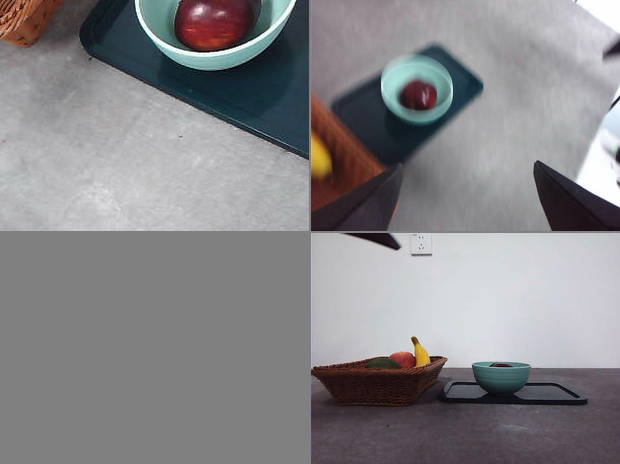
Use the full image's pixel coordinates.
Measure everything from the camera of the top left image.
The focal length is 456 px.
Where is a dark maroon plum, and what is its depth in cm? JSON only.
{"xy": [216, 7], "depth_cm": 33.6}
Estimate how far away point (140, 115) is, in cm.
38.7
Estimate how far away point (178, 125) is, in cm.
37.4
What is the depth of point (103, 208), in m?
0.366
